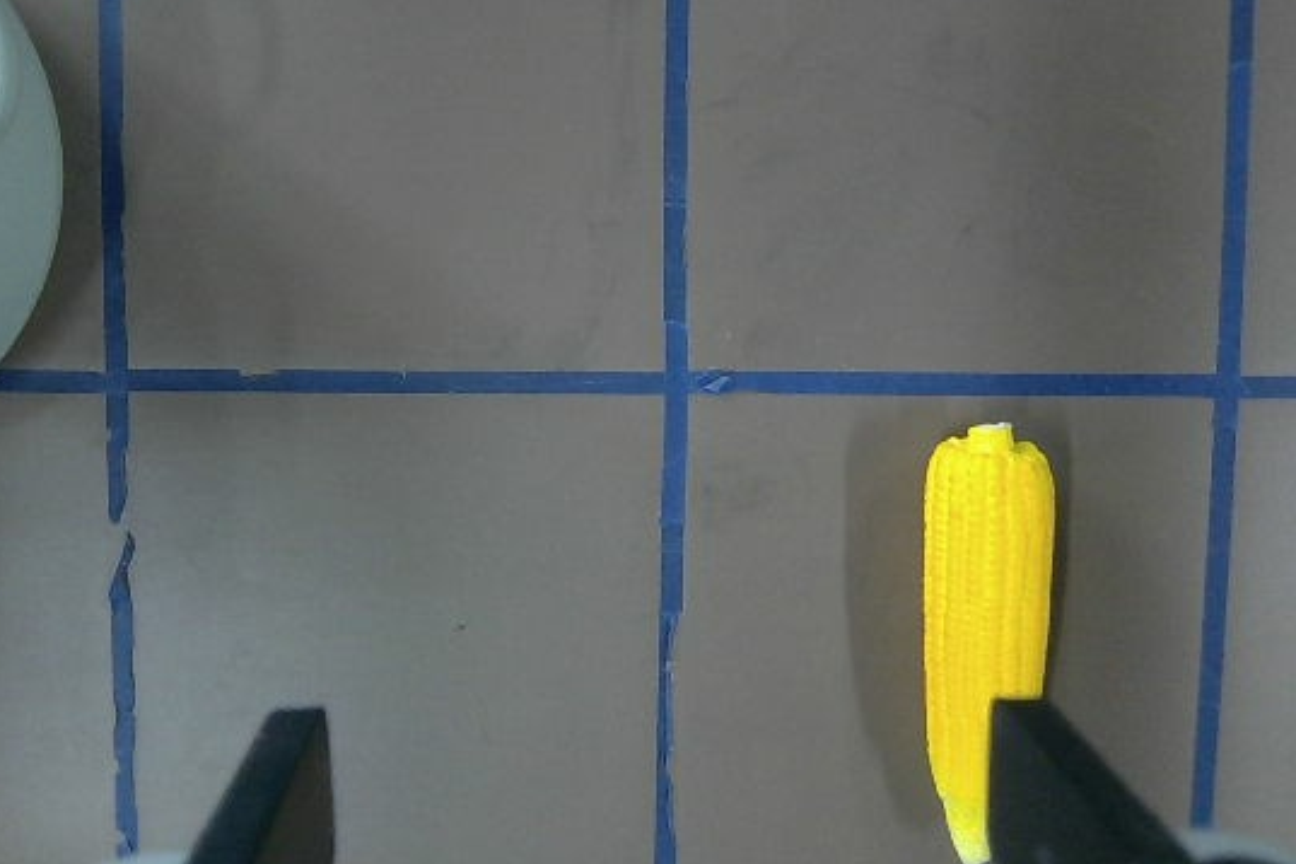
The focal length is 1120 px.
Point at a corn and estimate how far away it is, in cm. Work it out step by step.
Location: (990, 481)
Endpoints: (925, 646), (1046, 646)
Apparent size = 1046 - 925 = 121 px
True size ≈ 4.7 cm
Depth = focal length · true size / apparent size = 1120 · 4.7 / 121 = 43.5 cm
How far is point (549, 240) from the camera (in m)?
0.481
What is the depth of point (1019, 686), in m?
0.450
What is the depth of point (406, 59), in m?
0.476
